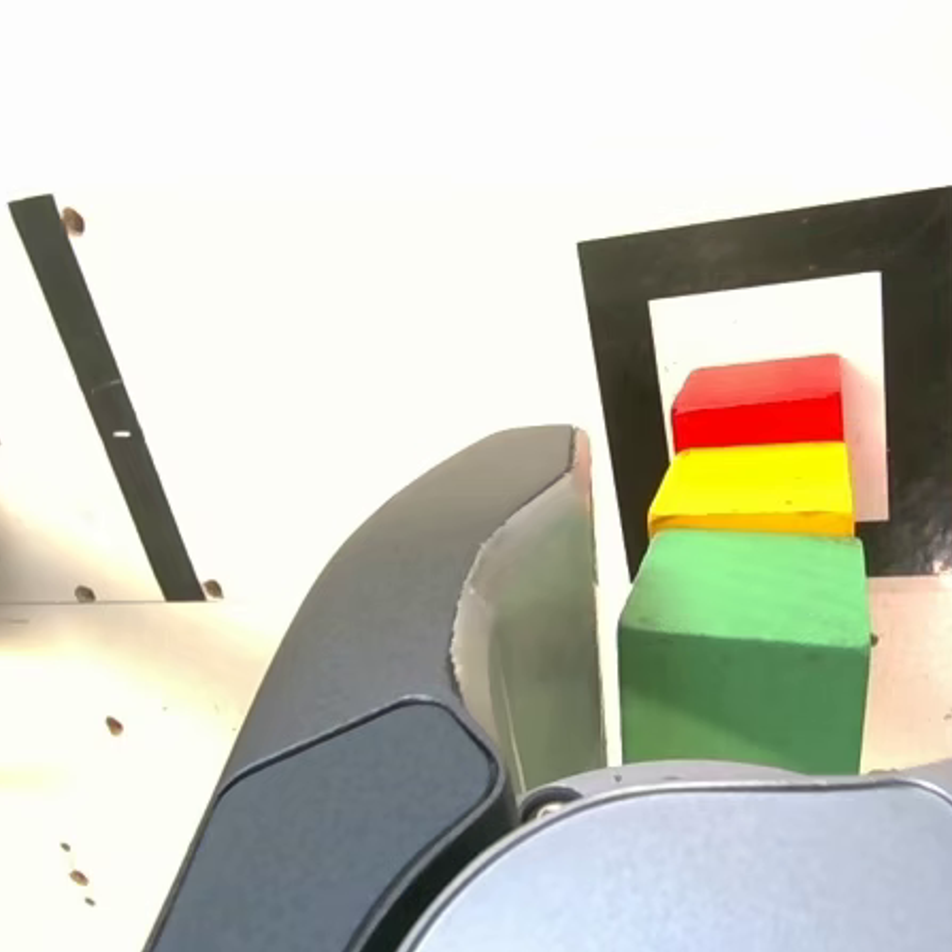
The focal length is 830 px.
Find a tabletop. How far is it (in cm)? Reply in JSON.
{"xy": [373, 216], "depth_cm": 24.1}
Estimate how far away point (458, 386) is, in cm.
25.6
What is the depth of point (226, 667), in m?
0.330
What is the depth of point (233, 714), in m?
0.340
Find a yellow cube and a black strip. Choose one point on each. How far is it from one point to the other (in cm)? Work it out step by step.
Yellow cube: pixel (752, 488), depth ≈ 17.4 cm
Black strip: pixel (105, 392), depth ≈ 29.2 cm
Gap in the image plane ≈ 20.8 cm
Depth gap = 29.2 - 17.4 = 11.8 cm
Total distance = sqrt(gap in the image plane^2 + depth gap^2) = sqrt(20.8^2 + 11.8^2) = 23.9 cm
